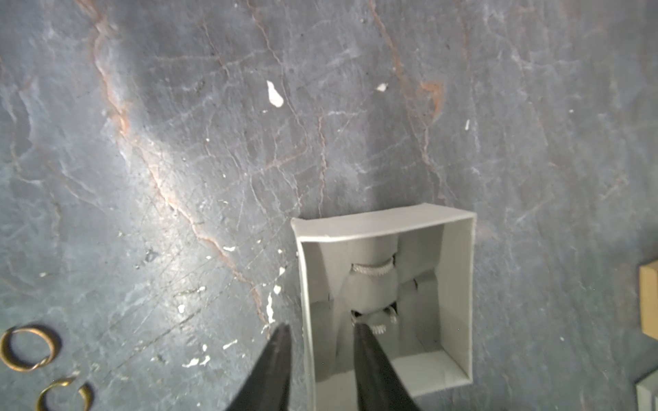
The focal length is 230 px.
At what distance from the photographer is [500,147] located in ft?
0.433

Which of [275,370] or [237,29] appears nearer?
[275,370]

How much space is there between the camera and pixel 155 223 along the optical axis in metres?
0.104

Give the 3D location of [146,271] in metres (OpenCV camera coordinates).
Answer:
(-0.081, 0.029, 0.106)

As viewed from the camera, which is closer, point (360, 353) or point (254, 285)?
point (360, 353)

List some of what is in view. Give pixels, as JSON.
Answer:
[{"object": "lift-off lid box", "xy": [386, 227]}, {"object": "silvery ring", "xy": [371, 271]}]

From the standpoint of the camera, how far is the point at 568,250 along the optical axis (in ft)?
0.484

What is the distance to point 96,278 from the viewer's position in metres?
0.102

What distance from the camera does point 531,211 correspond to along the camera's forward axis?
140mm

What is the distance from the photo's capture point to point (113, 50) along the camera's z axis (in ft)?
0.314

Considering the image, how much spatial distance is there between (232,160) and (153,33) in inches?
2.29

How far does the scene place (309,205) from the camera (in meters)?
0.116

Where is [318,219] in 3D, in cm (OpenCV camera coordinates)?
(-0.2, 0.7, 11.7)

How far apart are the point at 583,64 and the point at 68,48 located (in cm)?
26.3

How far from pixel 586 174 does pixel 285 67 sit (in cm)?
19.2

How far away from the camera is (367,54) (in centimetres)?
11.4

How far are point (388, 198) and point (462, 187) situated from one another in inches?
1.76

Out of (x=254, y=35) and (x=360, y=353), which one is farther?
(x=254, y=35)
